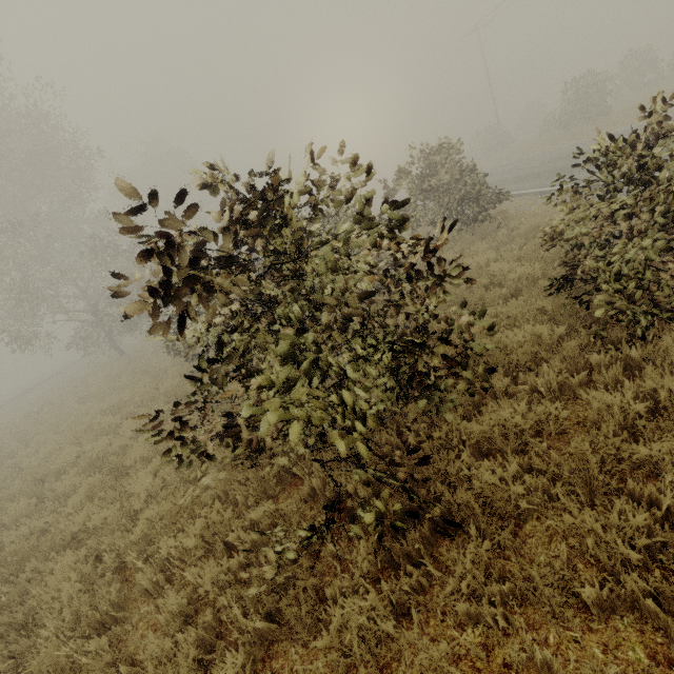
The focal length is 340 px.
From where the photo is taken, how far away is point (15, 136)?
64.3 feet

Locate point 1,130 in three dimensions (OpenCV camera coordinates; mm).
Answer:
(-18289, -11283, 18375)

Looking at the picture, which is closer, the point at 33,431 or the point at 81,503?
the point at 81,503

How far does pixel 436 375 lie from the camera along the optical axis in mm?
2805

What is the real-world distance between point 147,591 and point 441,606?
12.4 ft

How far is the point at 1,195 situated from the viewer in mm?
19953

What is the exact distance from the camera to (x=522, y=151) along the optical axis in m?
29.2

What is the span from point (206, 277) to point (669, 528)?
4.03 metres

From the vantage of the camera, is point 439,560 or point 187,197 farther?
point 187,197

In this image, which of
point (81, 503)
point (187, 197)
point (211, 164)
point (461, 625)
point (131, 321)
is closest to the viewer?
point (461, 625)

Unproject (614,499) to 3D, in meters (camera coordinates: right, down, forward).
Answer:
(2.14, 1.25, 2.59)

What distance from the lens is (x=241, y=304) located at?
2.81 metres

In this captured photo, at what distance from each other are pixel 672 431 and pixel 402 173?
10559 mm

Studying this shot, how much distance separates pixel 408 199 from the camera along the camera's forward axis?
2.51 meters

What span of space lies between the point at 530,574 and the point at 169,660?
342 centimetres

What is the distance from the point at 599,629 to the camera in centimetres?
232

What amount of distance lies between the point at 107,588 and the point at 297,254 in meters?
5.19

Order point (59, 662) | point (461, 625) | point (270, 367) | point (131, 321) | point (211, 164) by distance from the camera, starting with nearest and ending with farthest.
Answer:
point (270, 367) → point (461, 625) → point (211, 164) → point (59, 662) → point (131, 321)

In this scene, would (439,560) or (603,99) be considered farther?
(603,99)

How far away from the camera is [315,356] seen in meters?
2.13

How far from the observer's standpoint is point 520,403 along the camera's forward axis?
12.6ft

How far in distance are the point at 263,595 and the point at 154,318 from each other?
3000 millimetres

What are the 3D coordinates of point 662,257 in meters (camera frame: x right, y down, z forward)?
(4.21, -1.03, 4.35)
